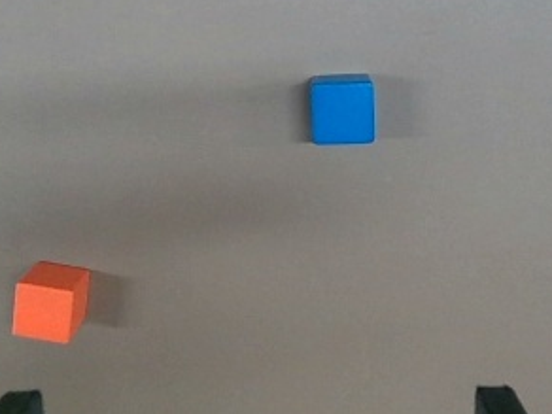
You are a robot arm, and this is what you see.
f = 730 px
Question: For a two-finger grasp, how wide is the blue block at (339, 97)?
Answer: ~1.9 in

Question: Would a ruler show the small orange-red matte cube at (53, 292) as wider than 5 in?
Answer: No

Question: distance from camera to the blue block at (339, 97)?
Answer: ~22.8 in

